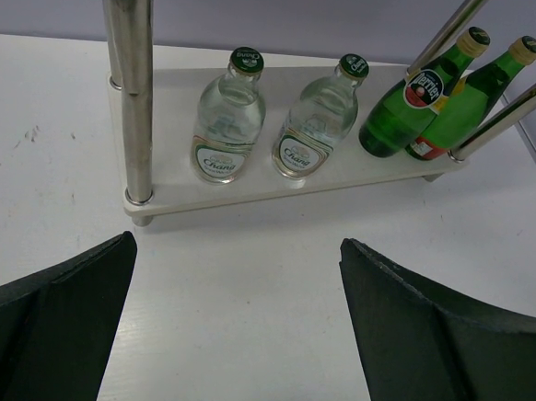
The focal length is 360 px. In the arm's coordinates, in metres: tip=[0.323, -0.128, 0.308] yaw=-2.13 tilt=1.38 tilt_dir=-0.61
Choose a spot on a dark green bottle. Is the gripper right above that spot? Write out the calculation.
Dark green bottle: pixel (413, 103)
Where the gripper would land: (177, 337)
Error right in the image ≈ 0.226 m
Error up in the image ≈ 0.242 m
Image right, in the arm's axes = (cos(yaw), sin(yaw)) = (cos(-2.13), sin(-2.13)) = (-0.531, -0.848)
Image up, in the arm's axes = (-sin(yaw), cos(yaw)) = (0.848, -0.531)
Move = error right * image right + error up * image up = 0.226 * (-0.531, -0.848) + 0.242 * (0.848, -0.531) = (0.085, -0.320) m
New position = tip + move = (0.323, -0.128) + (0.085, -0.320) = (0.408, -0.448) m
Length of the move = sqrt(0.085^2 + (-0.320)^2) = 0.331 m
Lined up (within 0.02 m)? 0.331 >= 0.02, so no
